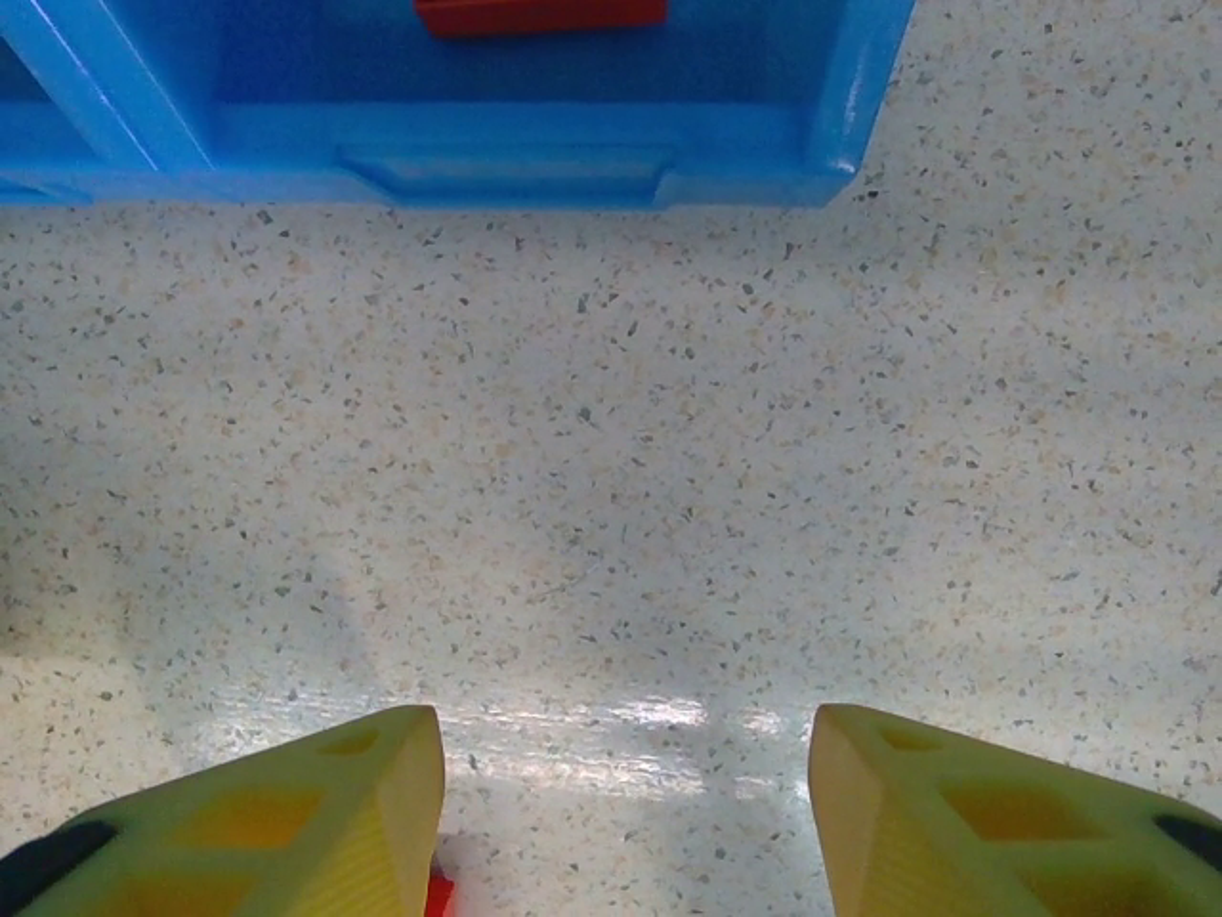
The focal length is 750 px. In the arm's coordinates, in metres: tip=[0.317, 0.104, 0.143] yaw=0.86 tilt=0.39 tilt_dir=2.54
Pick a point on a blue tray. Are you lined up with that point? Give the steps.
Blue tray: pixel (134, 100)
Going straight down, the gripper lands at: (642, 549)
Gap right in the picture ≈ -0.099 m
Gap up in the picture ≈ 0.104 m
Picture right, in the arm's axes = (cos(yaw), sin(yaw)) = (cos(0.86), sin(0.86)) = (0.652, 0.758)
Picture up, in the arm's axes = (-sin(yaw), cos(yaw)) = (-0.758, 0.652)
Move = gap right × picture right + gap up × picture up = -0.099 × (0.652, 0.758) + 0.104 × (-0.758, 0.652) = (-0.143, -0.007) m
Goal = tip + move = (0.317, 0.104) + (-0.143, -0.007) = (0.174, 0.097) m
Distance to move = √((-0.143)² + (-0.007)²) = 0.143 m
Lined up (within 0.02 m)? 0.143 ≥ 0.02, so no
